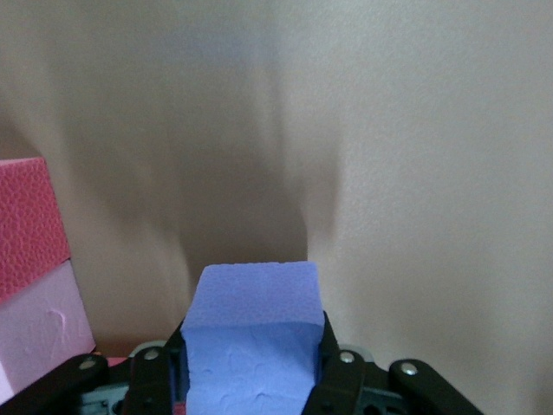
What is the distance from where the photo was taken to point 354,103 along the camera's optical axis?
168 mm

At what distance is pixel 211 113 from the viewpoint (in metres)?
0.172

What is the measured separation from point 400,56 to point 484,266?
0.408 feet

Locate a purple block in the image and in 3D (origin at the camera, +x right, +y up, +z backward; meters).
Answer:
[250,341], at (-0.010, -0.051, -0.128)

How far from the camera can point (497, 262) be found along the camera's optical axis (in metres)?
0.187

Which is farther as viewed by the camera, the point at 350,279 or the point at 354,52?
the point at 350,279

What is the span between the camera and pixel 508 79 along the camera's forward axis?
0.162 meters

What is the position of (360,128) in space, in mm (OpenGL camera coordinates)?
(43, 40, -171)

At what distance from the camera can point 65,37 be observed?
165mm

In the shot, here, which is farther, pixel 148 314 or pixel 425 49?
pixel 148 314

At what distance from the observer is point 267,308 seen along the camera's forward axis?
0.134 m

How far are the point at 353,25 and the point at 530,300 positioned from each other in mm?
183

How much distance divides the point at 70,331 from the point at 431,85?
0.237 meters

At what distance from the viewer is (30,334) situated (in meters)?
0.165

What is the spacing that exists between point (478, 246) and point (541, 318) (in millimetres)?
63

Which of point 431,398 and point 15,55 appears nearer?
point 431,398

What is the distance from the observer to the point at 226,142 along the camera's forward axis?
175 mm

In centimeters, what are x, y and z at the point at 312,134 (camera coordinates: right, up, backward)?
(1.8, 3.7, -17.3)
